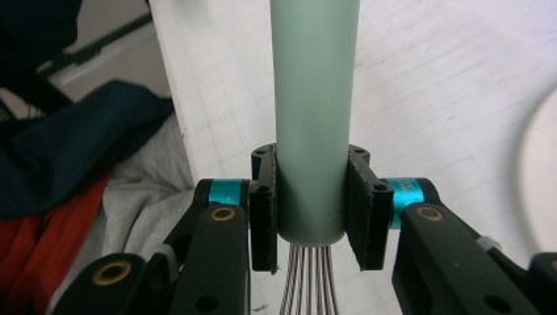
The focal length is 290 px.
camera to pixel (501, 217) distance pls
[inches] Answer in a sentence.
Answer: The distance between the lens and pixel (501, 217) is 6.7 inches.
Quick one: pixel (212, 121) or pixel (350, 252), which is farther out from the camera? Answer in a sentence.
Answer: Comparing pixel (350, 252) with pixel (212, 121), the object at greater depth is pixel (212, 121).
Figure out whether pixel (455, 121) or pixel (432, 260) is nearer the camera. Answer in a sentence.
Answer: Depth-wise, of pixel (432, 260) and pixel (455, 121), the nearer is pixel (432, 260).
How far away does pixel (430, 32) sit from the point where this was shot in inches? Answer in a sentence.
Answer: Pixel (430, 32) appears at a camera distance of 9.0 inches.
